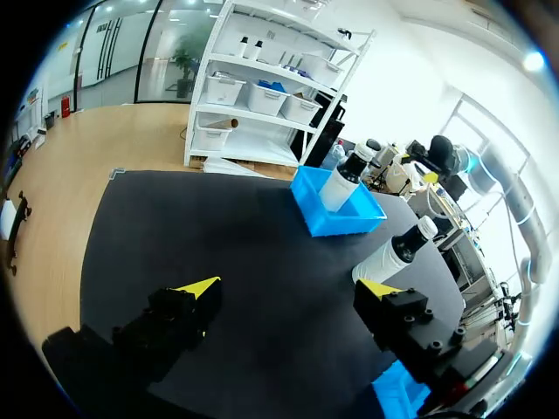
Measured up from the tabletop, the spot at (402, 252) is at 0.129 m.
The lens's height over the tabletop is 0.274 m.
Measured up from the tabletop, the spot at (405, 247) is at 0.135 m.
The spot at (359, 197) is 0.039 m above the tabletop.
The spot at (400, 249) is 0.128 m above the tabletop.
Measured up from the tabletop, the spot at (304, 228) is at 0.000 m.
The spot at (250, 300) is 0.000 m above the tabletop.
